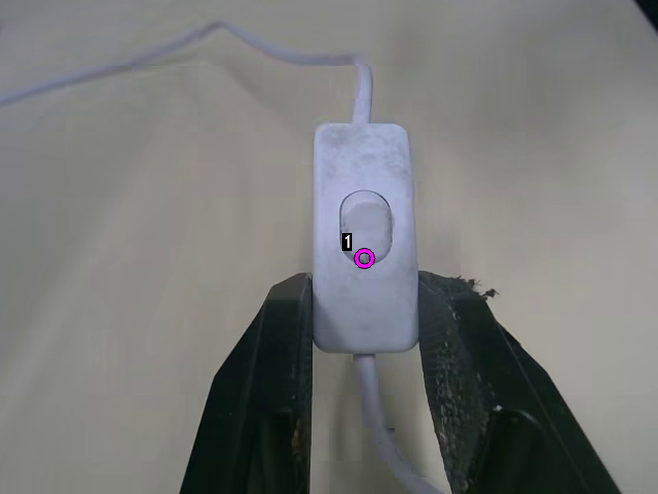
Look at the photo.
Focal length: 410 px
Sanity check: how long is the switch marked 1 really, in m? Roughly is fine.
0.06
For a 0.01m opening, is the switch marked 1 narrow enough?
No
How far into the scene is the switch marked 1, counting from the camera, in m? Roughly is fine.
0.09
